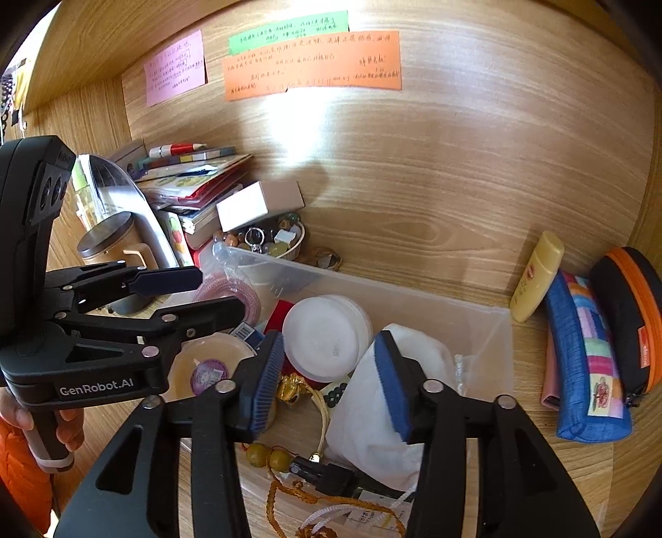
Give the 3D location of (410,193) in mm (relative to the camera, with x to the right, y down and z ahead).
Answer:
(88, -86, 250)

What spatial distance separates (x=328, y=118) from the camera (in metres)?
0.229

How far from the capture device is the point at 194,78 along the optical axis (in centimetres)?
23.1

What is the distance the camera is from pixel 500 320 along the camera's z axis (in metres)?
0.152

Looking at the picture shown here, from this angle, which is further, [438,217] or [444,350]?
[438,217]

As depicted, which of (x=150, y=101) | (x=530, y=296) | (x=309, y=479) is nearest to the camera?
(x=309, y=479)

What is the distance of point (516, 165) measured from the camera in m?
0.181

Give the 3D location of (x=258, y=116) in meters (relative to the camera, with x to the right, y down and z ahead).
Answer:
(-0.080, -0.187, 0.251)

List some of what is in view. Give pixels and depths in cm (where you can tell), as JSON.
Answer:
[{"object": "yellow bottle", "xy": [535, 275], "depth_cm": 19.4}, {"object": "white pouch", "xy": [369, 421], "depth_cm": 10.3}, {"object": "clear plastic bin", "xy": [412, 309]}, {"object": "gold charm", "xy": [291, 389], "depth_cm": 18.2}]

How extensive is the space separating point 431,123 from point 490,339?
0.197 meters

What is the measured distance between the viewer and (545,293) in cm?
19.0

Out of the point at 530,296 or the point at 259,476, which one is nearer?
the point at 259,476

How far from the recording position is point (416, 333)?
15.0 cm

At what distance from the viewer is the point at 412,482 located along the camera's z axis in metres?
0.083

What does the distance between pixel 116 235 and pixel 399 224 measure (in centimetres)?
32.6

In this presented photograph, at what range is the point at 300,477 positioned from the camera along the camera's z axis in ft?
0.448

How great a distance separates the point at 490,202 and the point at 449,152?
6.8 centimetres

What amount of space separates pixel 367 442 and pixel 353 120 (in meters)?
0.264
